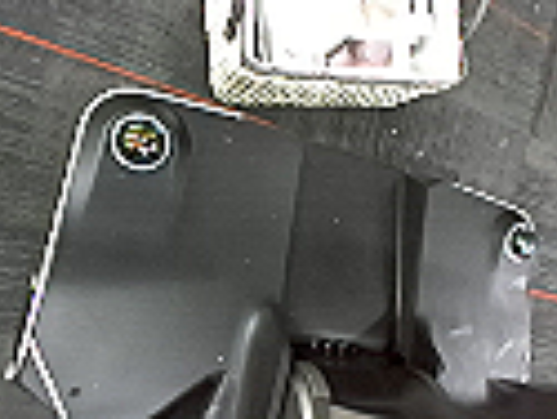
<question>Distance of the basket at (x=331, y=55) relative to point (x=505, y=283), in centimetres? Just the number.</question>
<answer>44.8</answer>
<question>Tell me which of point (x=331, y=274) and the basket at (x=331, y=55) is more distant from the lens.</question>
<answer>basket at (x=331, y=55)</answer>
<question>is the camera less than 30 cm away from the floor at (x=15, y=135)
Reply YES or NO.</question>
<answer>NO</answer>
